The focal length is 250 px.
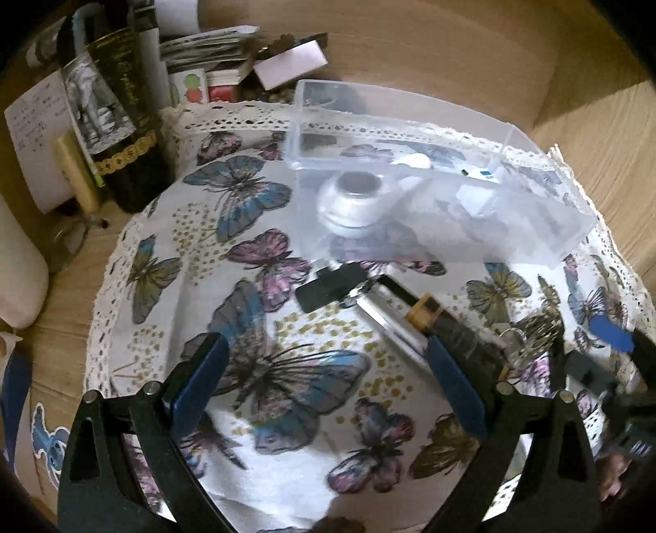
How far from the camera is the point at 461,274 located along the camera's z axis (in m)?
0.165

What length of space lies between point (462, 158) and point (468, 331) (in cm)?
24.8

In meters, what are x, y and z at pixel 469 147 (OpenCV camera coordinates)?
(0.199, -0.166, 0.289)

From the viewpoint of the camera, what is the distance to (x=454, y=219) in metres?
0.130

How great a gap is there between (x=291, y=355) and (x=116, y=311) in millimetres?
123

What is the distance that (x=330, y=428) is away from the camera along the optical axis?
4.08 inches

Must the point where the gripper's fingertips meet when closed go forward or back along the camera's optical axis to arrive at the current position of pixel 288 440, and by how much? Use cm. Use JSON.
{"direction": "back", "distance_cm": 3.3}

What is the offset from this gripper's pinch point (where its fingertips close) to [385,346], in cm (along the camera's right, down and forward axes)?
(3.2, 1.0, 0.1)

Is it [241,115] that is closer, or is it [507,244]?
[507,244]

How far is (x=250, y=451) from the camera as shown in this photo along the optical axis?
92mm

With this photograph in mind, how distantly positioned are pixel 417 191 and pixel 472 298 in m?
0.093

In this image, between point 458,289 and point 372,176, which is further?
point 458,289

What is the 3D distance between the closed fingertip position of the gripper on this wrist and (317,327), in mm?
7

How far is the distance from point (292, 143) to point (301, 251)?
0.068 meters

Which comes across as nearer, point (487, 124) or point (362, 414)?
point (362, 414)

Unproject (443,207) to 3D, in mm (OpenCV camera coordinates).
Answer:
(61, -31, 121)

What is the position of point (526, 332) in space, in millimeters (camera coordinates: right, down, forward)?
(140, 47, 133)

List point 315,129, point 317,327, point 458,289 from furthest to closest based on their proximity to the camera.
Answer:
point 315,129
point 458,289
point 317,327

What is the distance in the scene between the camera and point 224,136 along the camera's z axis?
0.683 ft

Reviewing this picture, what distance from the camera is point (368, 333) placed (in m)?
0.135

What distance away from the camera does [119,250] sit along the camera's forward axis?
0.152 m

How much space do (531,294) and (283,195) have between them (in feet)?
0.729

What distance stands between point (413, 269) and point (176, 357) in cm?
15.4

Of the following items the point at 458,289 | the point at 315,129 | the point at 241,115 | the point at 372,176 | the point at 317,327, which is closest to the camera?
the point at 372,176

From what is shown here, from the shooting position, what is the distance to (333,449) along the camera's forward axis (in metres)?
0.097

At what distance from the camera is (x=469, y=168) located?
0.853 feet

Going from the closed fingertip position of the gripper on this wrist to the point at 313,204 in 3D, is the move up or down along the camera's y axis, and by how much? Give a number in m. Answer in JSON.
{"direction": "up", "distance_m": 0.064}
